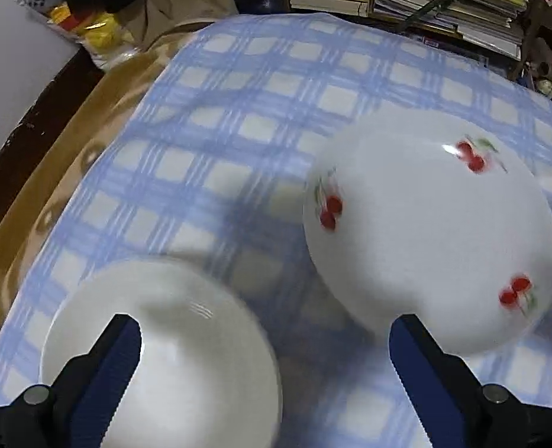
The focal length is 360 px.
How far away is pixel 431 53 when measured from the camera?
0.328m

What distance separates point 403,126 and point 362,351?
17.7 cm

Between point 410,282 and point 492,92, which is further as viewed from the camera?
point 492,92

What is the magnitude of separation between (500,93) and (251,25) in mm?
277

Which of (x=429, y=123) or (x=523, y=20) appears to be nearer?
(x=429, y=123)

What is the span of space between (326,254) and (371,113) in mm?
139

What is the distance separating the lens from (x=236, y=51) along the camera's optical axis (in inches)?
13.83

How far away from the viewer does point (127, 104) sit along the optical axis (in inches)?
13.66

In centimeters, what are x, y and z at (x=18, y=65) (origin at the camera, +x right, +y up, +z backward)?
(-70.3, 43.3, -74.6)

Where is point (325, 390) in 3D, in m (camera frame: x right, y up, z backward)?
(0.030, -0.100, -0.203)

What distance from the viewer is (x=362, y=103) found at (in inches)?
11.61

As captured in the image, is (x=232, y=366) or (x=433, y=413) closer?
(x=433, y=413)

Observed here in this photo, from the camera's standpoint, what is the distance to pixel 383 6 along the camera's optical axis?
2.611 ft

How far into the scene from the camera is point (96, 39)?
79.1 cm

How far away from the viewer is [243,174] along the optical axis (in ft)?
0.886

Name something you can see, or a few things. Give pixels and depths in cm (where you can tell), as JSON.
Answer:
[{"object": "white bowl", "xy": [176, 385]}, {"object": "cherry plate", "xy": [430, 232], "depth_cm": 24.3}]

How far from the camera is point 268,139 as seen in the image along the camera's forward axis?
28.4cm

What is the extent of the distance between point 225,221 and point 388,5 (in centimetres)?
84.0
